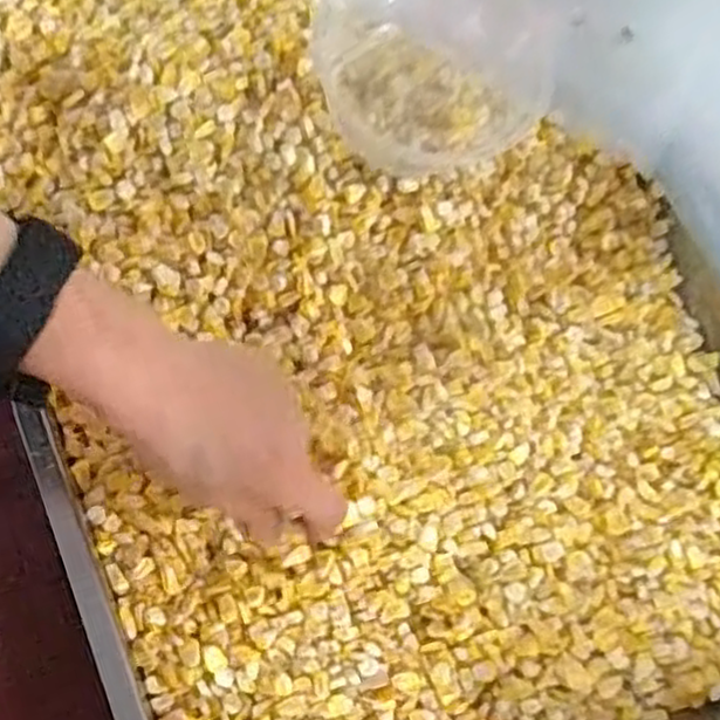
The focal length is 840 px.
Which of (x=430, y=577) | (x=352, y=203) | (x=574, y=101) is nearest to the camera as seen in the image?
(x=430, y=577)

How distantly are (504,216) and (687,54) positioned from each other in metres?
0.148

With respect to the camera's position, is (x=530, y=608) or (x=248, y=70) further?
(x=248, y=70)

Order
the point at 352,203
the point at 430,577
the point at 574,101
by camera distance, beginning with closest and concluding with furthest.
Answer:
the point at 430,577, the point at 352,203, the point at 574,101

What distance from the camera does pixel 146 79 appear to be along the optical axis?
0.477 m

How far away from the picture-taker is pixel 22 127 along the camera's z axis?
475 mm

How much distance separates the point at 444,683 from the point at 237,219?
259 mm

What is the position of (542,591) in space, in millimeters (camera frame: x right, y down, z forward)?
(89, 118, 435)

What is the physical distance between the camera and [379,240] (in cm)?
47.9

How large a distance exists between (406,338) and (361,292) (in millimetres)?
35

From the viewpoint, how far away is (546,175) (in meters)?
0.534

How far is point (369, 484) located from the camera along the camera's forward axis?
42.5 cm

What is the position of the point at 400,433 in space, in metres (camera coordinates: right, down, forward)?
(0.019, 0.039, 0.442)

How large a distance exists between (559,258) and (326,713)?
287mm

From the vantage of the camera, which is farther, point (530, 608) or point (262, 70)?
point (262, 70)

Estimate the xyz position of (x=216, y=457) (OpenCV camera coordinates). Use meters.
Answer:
(-0.059, 0.040, 0.344)

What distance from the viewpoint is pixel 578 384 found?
50.3 cm

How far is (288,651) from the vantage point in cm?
38.4

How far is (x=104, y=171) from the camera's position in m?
0.465

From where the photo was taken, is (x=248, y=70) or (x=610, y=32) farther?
(x=610, y=32)

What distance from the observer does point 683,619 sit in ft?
1.495

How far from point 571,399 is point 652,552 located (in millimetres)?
90

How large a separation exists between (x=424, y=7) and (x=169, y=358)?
0.277m
